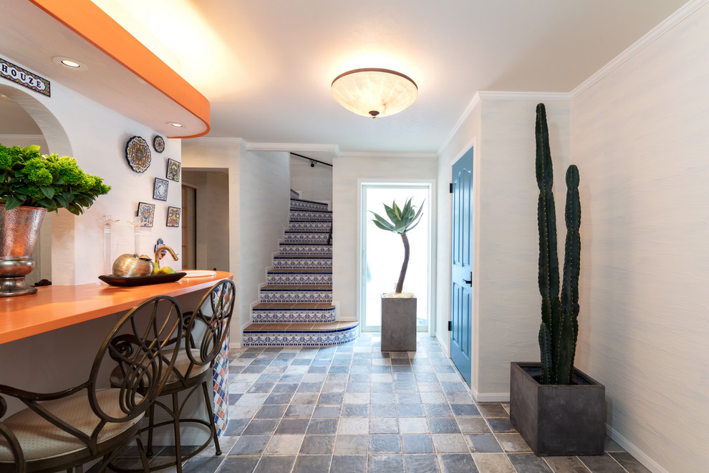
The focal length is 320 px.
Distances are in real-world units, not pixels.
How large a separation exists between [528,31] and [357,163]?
8.69 feet

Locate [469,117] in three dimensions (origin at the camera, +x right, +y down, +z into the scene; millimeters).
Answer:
(983, -1019, 2750)

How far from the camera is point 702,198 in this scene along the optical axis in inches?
57.8

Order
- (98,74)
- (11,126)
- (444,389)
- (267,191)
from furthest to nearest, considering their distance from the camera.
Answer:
(267,191), (11,126), (444,389), (98,74)

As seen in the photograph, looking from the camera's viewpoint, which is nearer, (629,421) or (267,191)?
(629,421)

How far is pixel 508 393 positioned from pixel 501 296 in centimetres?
75

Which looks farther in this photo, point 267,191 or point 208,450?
point 267,191

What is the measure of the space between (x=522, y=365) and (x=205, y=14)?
9.13ft

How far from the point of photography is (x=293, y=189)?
251 inches

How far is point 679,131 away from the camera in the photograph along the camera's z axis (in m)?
1.58

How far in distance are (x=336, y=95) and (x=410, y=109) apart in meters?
0.86

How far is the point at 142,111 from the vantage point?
1.92 m

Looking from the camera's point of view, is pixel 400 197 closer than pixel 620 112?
No

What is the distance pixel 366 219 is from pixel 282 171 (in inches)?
77.9

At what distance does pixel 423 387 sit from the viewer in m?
2.72

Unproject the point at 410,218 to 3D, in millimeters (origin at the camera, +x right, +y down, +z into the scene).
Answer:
(627, -196, 3588)

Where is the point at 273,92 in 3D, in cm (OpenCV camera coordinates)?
(-63, -111, 250)

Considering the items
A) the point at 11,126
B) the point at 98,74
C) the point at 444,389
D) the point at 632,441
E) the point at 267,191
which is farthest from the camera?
the point at 267,191

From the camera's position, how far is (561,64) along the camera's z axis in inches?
80.1

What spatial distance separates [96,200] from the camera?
1823 millimetres

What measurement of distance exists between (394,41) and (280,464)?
244 centimetres

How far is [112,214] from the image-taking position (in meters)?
1.94

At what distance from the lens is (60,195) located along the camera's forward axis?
1.32 metres
